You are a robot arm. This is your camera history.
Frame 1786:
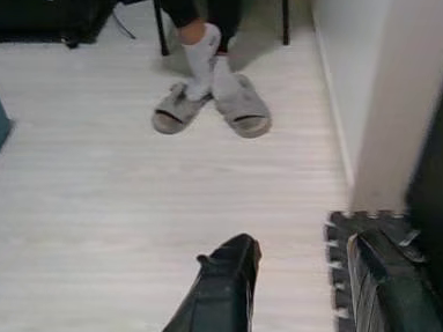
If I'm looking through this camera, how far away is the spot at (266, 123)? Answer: 122.2 centimetres
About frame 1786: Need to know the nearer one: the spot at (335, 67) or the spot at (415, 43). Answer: the spot at (415, 43)
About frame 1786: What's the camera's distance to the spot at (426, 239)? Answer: 84.5 centimetres
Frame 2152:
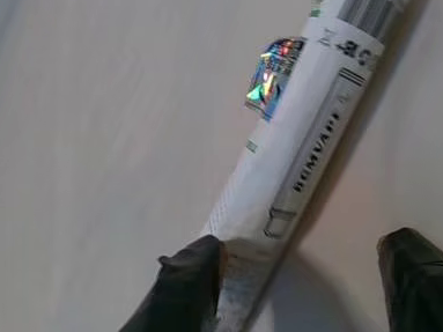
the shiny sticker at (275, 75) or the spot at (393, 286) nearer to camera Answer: the spot at (393, 286)
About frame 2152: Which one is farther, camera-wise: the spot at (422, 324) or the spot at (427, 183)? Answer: the spot at (427, 183)
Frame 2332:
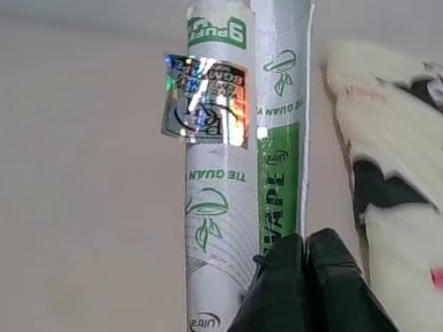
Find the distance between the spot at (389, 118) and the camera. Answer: 75.5 centimetres
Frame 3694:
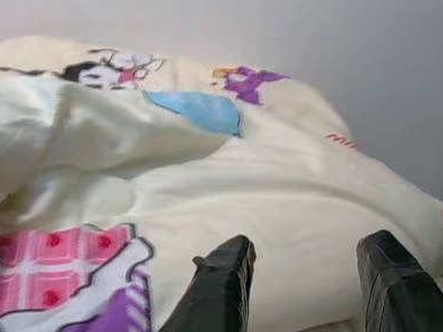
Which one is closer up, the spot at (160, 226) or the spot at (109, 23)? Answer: the spot at (160, 226)
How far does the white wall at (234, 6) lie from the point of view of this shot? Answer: 90.2 centimetres
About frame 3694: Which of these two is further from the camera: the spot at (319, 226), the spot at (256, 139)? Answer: the spot at (256, 139)
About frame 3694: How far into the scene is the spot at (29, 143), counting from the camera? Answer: 33.1 centimetres
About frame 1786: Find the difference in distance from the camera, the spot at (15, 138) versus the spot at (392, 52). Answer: 57.6 centimetres
